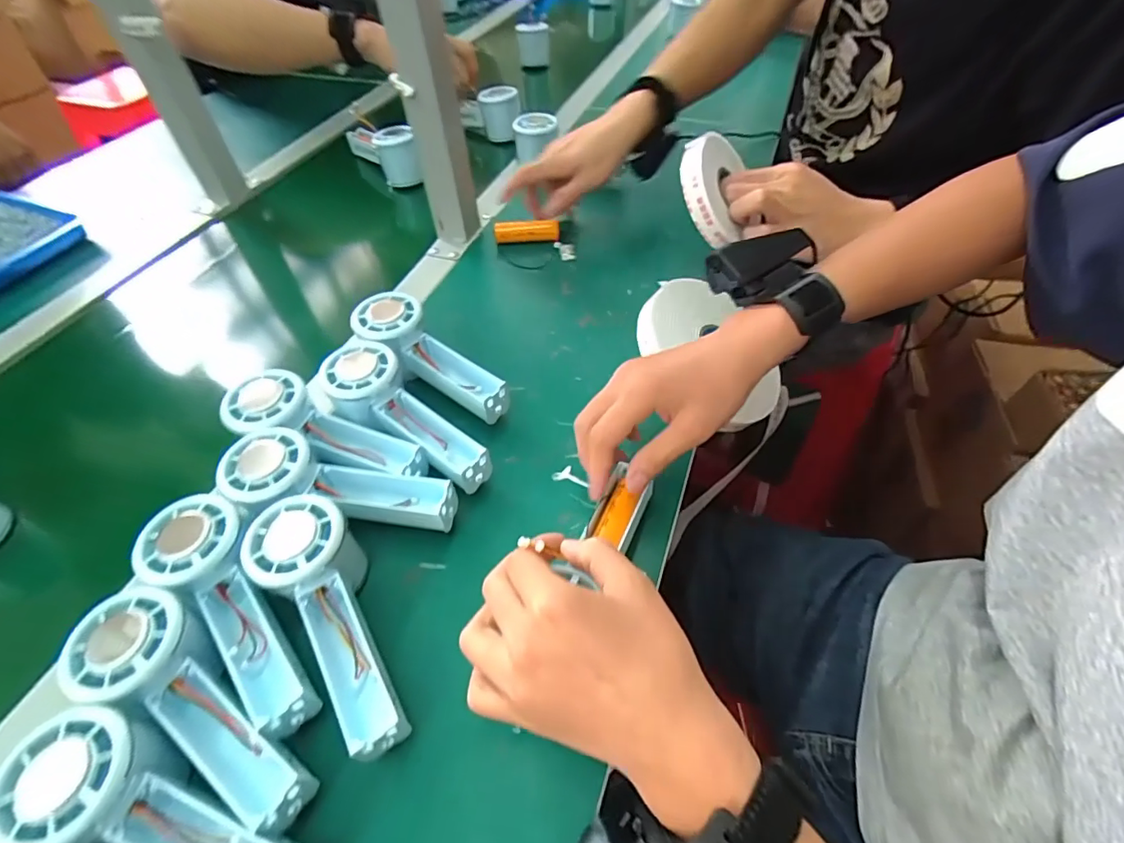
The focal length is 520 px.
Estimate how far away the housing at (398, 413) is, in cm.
39.1
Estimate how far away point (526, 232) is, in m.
0.573
